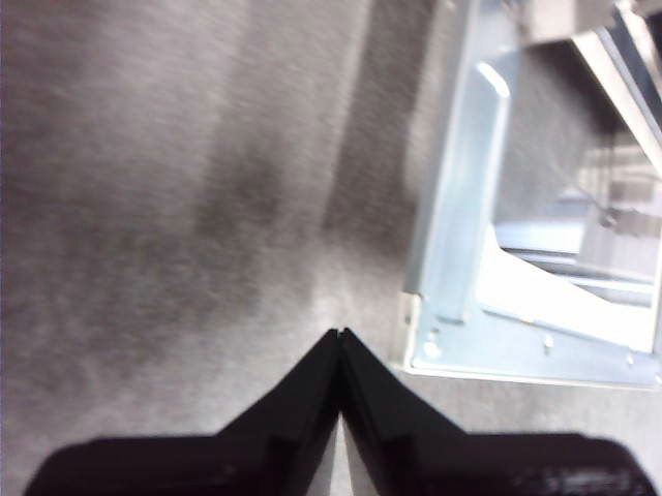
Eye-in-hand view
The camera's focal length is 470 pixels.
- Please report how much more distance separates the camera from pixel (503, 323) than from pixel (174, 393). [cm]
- Roughly 2.9 cm
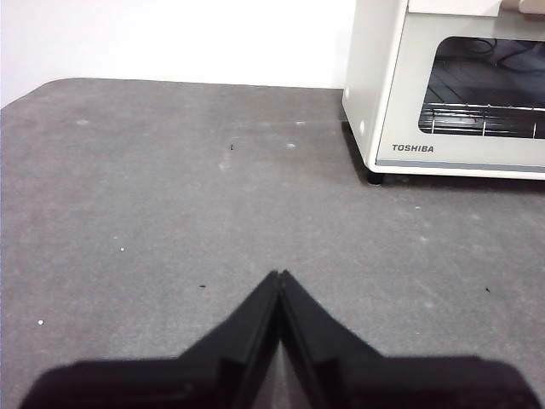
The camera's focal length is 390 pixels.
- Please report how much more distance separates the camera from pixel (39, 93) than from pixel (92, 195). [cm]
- Roughly 24.3 cm
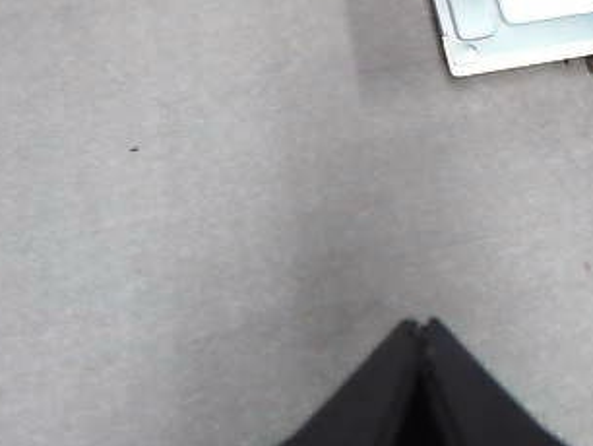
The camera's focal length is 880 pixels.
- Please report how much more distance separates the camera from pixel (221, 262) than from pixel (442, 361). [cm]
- Roughly 29.0 cm
